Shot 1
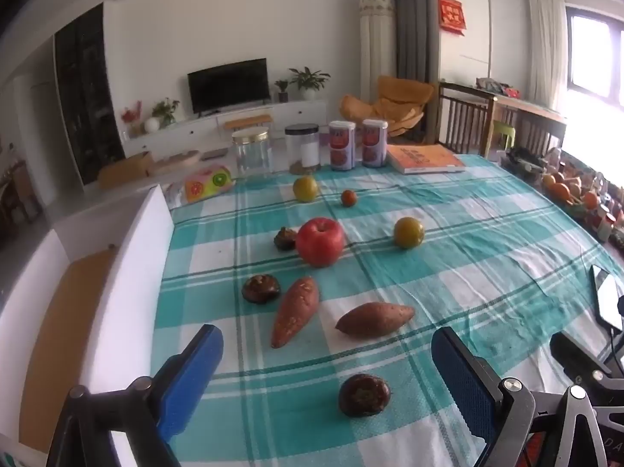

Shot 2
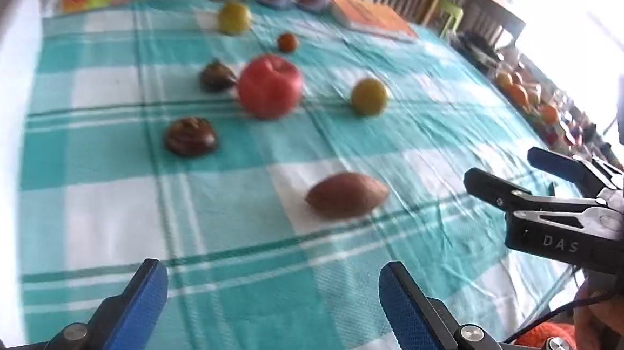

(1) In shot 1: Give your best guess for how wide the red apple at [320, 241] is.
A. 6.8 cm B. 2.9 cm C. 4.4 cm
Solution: A
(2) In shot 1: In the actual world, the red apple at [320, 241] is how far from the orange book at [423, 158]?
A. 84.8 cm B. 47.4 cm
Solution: B
